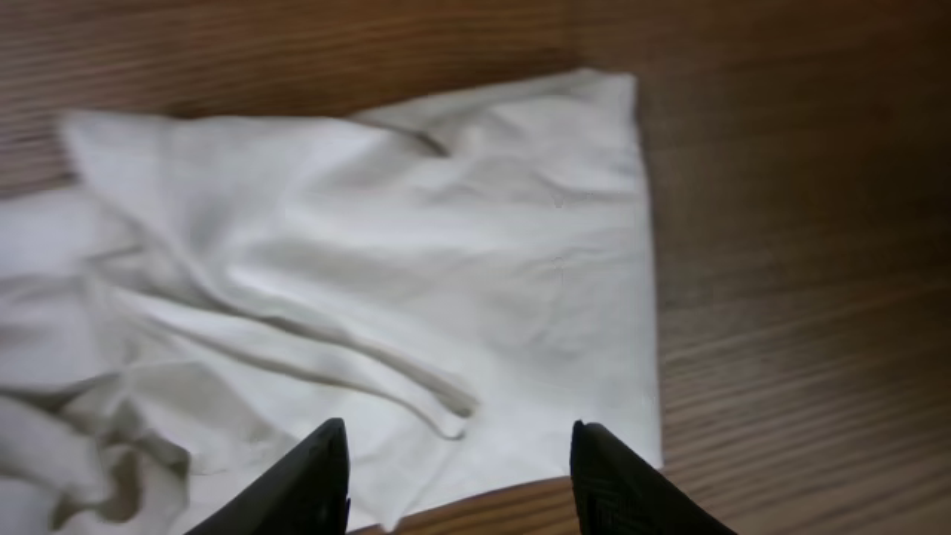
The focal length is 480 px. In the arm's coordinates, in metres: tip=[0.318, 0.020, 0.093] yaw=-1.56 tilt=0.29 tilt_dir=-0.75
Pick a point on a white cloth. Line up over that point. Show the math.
White cloth: pixel (375, 268)
Going straight down, the gripper lands at: (428, 322)
Gap right in the image ≈ -0.017 m
Gap up in the image ≈ 0.019 m
Image right, in the arm's axes = (cos(yaw), sin(yaw)) = (cos(-1.56), sin(-1.56)) = (0.011, -1.000)
Image up, in the arm's axes = (-sin(yaw), cos(yaw)) = (1.000, 0.011)
Move = gap right · image right + gap up · image up = -0.017 · (0.011, -1.000) + 0.019 · (1.000, 0.011) = (0.019, 0.017) m
Goal = tip + move = (0.318, 0.020) + (0.019, 0.017) = (0.337, 0.037) m
Distance to move = √(0.019² + 0.017²) = 0.025 m
Lined up before the move (within 0.02 m)? 0.025 ≥ 0.02, so no
